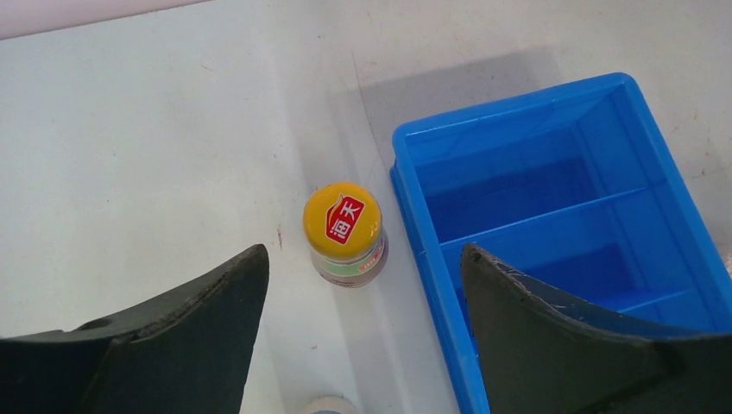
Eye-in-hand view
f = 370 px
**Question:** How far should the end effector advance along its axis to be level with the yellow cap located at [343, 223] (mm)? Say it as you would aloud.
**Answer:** ten millimetres

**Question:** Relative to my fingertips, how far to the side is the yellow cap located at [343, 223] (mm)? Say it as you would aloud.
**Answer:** eight millimetres to the left

